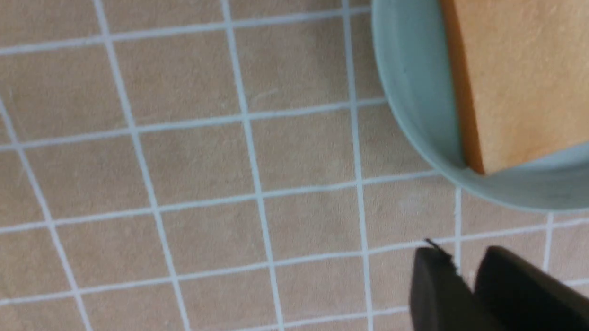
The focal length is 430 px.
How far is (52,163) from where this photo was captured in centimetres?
18.6

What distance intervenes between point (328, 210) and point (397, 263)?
51 millimetres

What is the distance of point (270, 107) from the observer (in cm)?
18.6

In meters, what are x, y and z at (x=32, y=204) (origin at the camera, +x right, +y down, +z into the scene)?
(-0.116, 0.017, 0.191)

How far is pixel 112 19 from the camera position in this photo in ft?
0.550

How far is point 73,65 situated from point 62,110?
20 millimetres

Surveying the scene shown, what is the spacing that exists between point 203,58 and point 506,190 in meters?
0.152

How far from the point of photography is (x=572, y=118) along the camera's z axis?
0.183 metres

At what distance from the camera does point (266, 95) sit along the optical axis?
0.183 m

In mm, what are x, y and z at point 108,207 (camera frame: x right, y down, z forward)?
(-85, 19, 195)

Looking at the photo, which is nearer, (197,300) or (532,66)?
(532,66)

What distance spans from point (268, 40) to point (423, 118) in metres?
0.075

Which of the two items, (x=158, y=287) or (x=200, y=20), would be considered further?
(x=158, y=287)

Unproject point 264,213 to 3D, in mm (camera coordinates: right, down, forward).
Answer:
(-14, 23, 206)

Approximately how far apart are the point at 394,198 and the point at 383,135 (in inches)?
1.36

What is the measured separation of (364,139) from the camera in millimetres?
197

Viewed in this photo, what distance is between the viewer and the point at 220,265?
213 mm

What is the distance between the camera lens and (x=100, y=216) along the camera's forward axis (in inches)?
7.74

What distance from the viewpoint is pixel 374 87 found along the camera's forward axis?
0.189 metres

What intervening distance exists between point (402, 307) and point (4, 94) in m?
0.217
